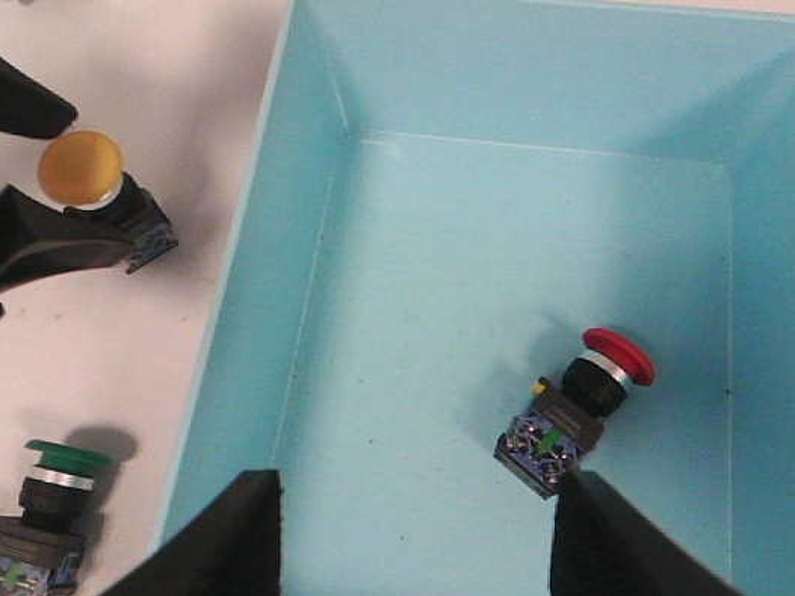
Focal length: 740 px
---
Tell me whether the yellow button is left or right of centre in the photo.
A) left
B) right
A)
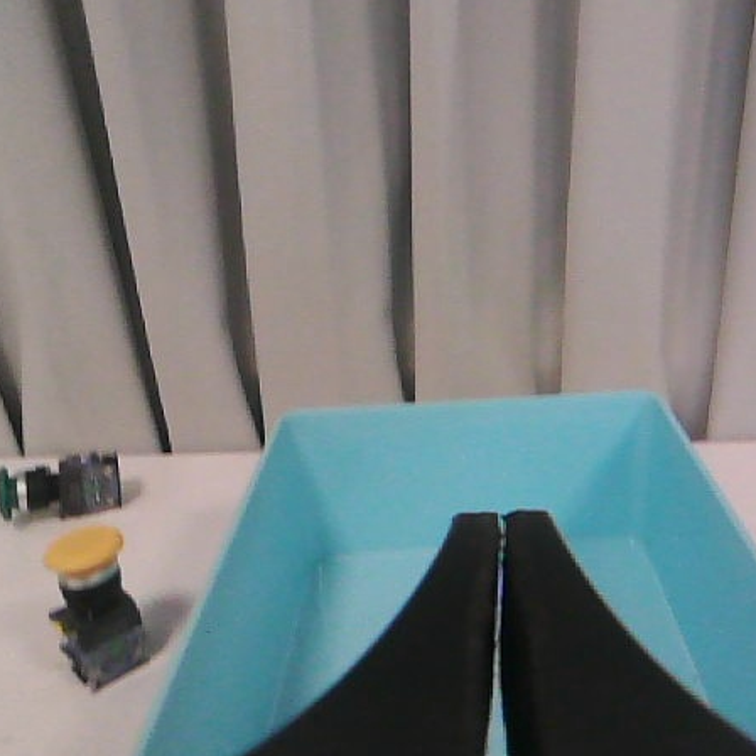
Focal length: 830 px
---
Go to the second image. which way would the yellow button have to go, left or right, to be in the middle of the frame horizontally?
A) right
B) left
A)
